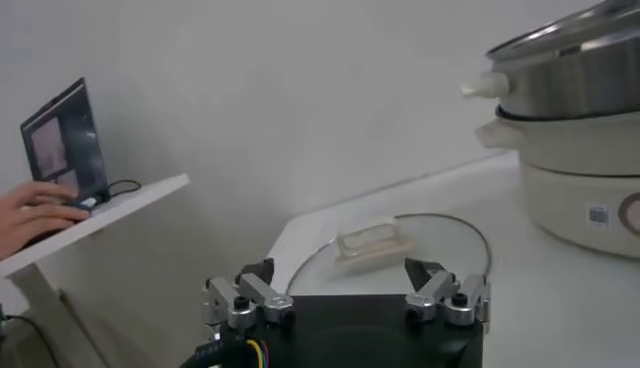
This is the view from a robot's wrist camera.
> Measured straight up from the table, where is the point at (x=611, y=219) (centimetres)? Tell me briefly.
The point at (x=611, y=219) is 5.3 centimetres above the table.
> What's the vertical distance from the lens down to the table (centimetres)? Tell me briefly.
The camera is 25.2 centimetres above the table.
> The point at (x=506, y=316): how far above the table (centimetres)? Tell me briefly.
Measured up from the table, the point at (x=506, y=316) is at 0.0 centimetres.
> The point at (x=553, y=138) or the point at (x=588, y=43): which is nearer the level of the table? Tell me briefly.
Of the point at (x=553, y=138) and the point at (x=588, y=43), the point at (x=553, y=138) is lower.
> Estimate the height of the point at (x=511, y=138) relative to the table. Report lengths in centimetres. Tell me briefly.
Relative to the table, the height of the point at (x=511, y=138) is 13.0 centimetres.
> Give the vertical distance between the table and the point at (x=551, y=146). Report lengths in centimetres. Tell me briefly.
Measured up from the table, the point at (x=551, y=146) is at 12.3 centimetres.
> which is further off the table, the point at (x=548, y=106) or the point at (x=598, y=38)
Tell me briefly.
Of the point at (x=548, y=106) and the point at (x=598, y=38), the point at (x=598, y=38) is higher.
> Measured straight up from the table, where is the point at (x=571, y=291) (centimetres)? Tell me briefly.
The point at (x=571, y=291) is 0.0 centimetres above the table.
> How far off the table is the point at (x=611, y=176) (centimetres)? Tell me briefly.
Measured up from the table, the point at (x=611, y=176) is at 9.3 centimetres.
